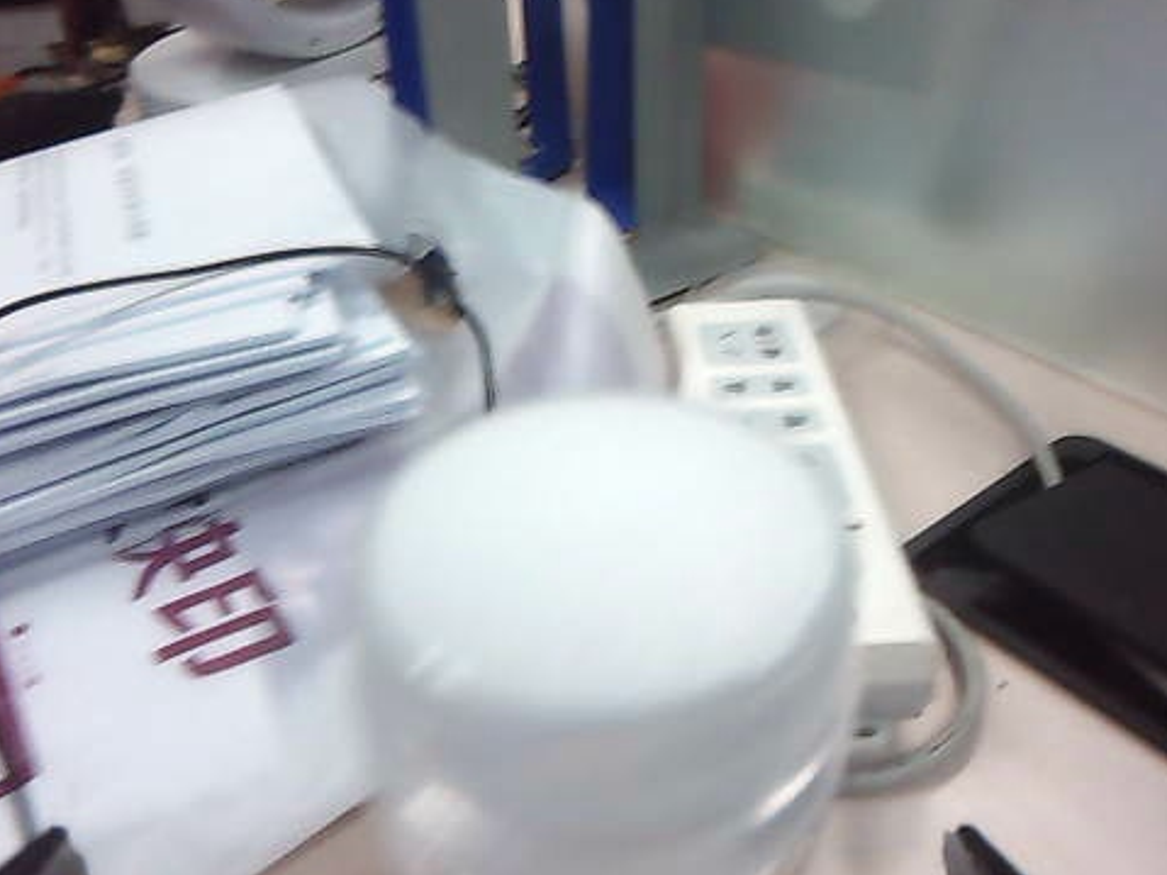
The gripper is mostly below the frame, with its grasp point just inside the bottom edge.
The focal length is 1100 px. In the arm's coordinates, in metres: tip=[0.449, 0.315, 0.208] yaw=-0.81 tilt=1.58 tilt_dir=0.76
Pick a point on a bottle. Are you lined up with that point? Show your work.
Bottle: pixel (607, 581)
Spot straight below the gripper: (509, 839)
Gap right in the image ≈ 0.010 m
Gap up in the image ≈ -0.001 m
Image right, in the arm's axes = (cos(yaw), sin(yaw)) = (cos(-0.81), sin(-0.81)) = (0.689, -0.724)
Image up, in the arm's axes = (-sin(yaw), cos(yaw)) = (0.724, 0.689)
Move = gap right * image right + gap up * image up = 0.010 * (0.689, -0.724) + (-0.001) * (0.724, 0.689) = (0.006, -0.008) m
Goal = tip + move = (0.449, 0.315) + (0.006, -0.008) = (0.455, 0.307) m
Distance to move = sqrt(0.006^2 + (-0.008)^2) = 0.010 m
Lined up (within 0.02 m)? 0.010 < 0.02, so yes
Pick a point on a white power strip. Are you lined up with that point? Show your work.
White power strip: pixel (754, 364)
Spot straight below the gripper: (509, 839)
Gap right in the image ≈ 0.052 m
Gap up in the image ≈ 0.288 m
Image right, in the arm's axes = (cos(yaw), sin(yaw)) = (cos(-0.81), sin(-0.81)) = (0.689, -0.724)
Image up, in the arm's axes = (-sin(yaw), cos(yaw)) = (0.724, 0.689)
Move = gap right * image right + gap up * image up = 0.052 * (0.689, -0.724) + 0.288 * (0.724, 0.689) = (0.244, 0.161) m
Goal = tip + move = (0.449, 0.315) + (0.244, 0.161) = (0.693, 0.476) m
Distance to move = sqrt(0.244^2 + 0.161^2) = 0.292 m
Lined up (within 0.02 m)? 0.292 >= 0.02, so no
